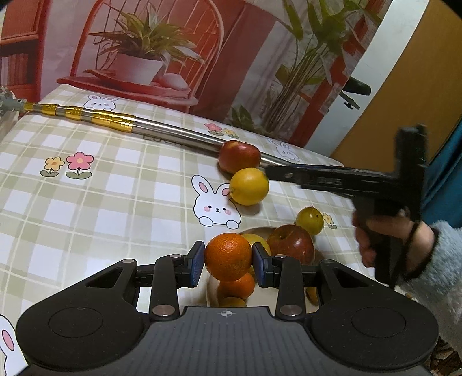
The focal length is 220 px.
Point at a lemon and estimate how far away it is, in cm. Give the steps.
Position in the image: (249, 186)
Edge pixels: (229, 187), (269, 187)
Size in pixels = 269 - 229 = 40 px
Physical size: about 5.8 cm
Depth = focal length * physical size / size in pixels = 220 * 5.8 / 40 = 31.9 cm
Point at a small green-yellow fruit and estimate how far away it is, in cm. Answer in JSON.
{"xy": [309, 220], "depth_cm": 32.0}
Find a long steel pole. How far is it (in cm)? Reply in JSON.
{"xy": [162, 130], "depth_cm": 34.4}
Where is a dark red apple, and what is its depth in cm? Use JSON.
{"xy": [291, 243], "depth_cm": 22.9}
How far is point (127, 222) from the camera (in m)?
0.227
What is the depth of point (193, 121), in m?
0.460
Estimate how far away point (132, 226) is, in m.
0.227
